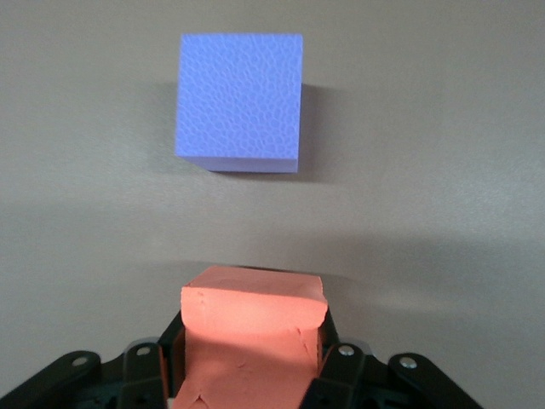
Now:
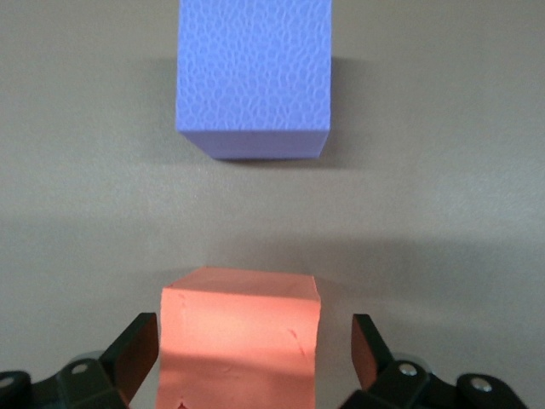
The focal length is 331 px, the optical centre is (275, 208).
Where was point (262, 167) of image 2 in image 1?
[250, 179]
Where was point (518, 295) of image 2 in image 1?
[462, 293]
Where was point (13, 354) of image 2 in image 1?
[40, 328]
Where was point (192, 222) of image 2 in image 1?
[190, 224]
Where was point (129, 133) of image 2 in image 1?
[137, 146]
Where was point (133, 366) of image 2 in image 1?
on the gripper
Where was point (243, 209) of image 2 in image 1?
[233, 214]
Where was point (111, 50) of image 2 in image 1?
[123, 74]
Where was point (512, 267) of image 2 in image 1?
[458, 270]
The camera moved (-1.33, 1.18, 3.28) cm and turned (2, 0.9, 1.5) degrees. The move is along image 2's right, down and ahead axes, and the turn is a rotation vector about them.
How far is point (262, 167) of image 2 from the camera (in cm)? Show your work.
Same point in image 1: (250, 179)
Lens distortion: small
Corrected for the turn = (250, 179) rotated by (-2, -0.9, -1.5) degrees = (244, 191)
Disparity in y = 191 - 167 = 24 px
Pixels from centre = 191 - 208 = -17 px
Depth = (focal length * move down - pixels from centre * move ahead) / disparity = (331 * 1.18 - (-17) * 3.28) / 24 = (390.58 - (-55.76)) / 24 = 446.34 / 24 = 18.6 cm
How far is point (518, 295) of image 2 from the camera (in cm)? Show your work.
Same point in image 1: (462, 293)
Lens distortion: small
Corrected for the turn = (462, 293) rotated by (-2, -0.9, -1.5) degrees = (459, 300)
Disparity in x = 459 - 518 = -59 px
Pixels from centre = 459 - 275 = 184 px
Depth = (focal length * move right - pixels from centre * move ahead) / disparity = (331 * (-1.33) - 184 * 3.28) / (-59) = (-440.23 - 603.52) / (-59) = -1043.75 / (-59) = 17.7 cm
